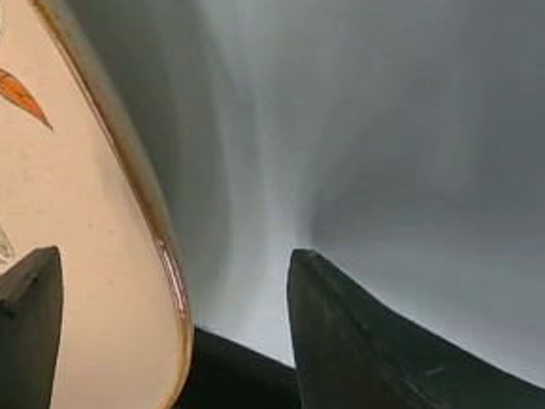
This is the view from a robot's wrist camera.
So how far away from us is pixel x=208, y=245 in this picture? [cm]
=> 18.1 cm, roughly.
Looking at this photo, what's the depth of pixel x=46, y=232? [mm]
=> Around 202 mm.
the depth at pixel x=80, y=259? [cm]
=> About 19.5 cm.
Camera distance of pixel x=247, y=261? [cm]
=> Maybe 17.6 cm.
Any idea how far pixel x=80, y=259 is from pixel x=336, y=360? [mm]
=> My estimate is 109 mm.
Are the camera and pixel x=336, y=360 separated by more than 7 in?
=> no
